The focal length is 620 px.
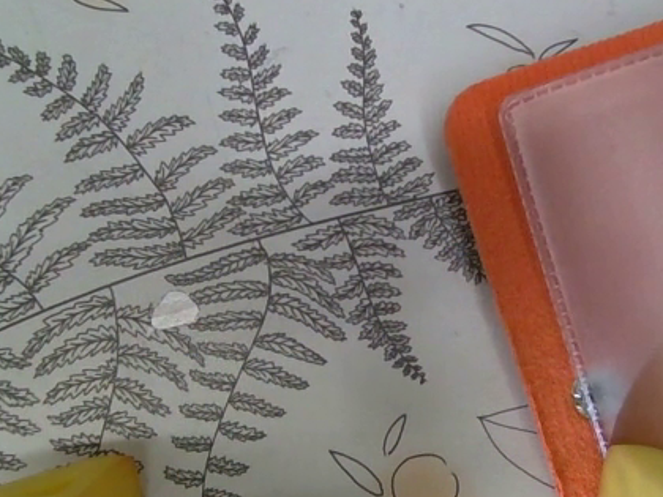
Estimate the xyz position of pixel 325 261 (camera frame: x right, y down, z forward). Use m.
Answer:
(-0.001, 0.002, 0.100)

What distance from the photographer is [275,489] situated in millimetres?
97

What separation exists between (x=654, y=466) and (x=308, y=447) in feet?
0.17

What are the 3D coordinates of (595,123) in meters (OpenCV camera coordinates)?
(0.040, -0.019, 0.092)

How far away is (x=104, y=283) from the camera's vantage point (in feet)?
0.33

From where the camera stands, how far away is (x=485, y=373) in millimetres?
97

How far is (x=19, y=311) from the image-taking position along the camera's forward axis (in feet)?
0.33

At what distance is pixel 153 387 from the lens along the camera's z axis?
99 millimetres

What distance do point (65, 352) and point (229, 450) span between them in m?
0.03

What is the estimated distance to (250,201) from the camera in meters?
0.10

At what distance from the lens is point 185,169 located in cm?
10.2

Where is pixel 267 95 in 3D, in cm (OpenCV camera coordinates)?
(-1.0, -2.5, 10.2)

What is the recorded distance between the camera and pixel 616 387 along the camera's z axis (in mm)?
91

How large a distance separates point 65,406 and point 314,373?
0.04 meters

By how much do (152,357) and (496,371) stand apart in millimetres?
55

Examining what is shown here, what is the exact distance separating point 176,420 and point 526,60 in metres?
0.08

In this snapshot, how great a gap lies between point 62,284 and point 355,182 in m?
0.05

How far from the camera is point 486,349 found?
0.10m
